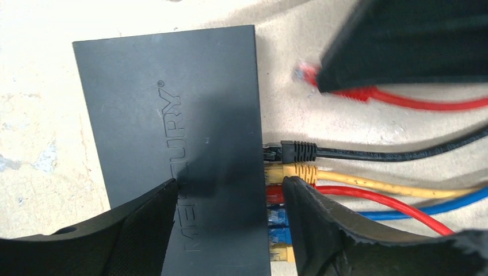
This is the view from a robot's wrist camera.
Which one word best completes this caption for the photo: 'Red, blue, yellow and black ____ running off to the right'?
Cables
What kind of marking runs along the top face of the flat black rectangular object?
Raised or outlined lettering
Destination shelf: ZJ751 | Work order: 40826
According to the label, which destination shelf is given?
ZJ751
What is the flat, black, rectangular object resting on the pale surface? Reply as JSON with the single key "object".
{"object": "network switch"}
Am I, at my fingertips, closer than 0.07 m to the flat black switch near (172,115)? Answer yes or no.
Yes.
